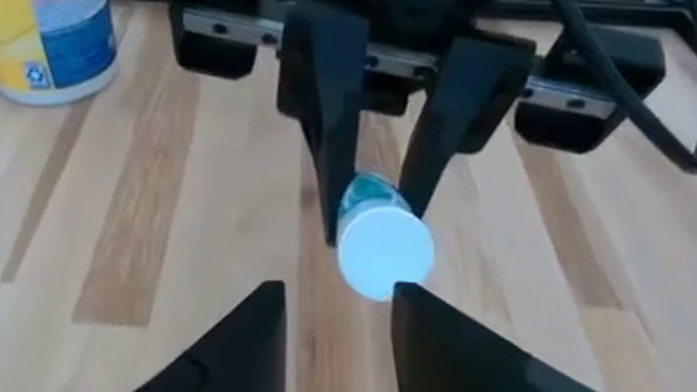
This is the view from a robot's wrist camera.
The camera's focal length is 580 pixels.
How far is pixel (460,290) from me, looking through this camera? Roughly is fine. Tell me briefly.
Close to 0.38 metres.
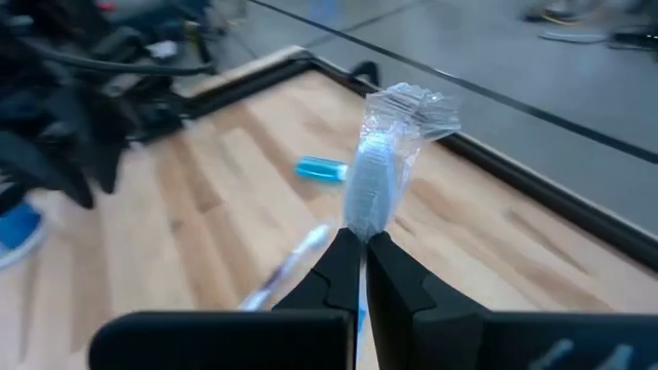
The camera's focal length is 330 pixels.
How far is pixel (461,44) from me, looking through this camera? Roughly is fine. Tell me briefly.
Close to 2.82 metres.
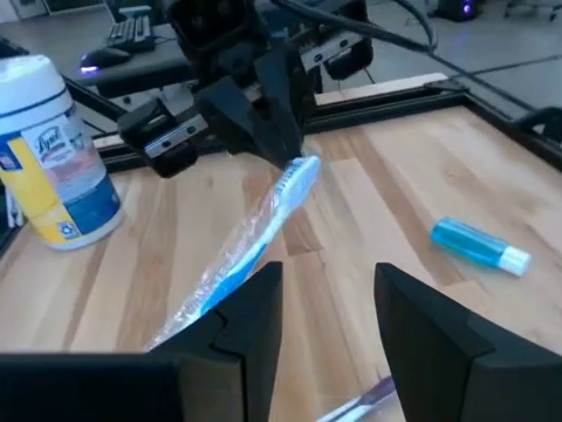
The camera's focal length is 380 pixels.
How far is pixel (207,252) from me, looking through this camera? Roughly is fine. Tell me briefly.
Close to 0.45 metres.
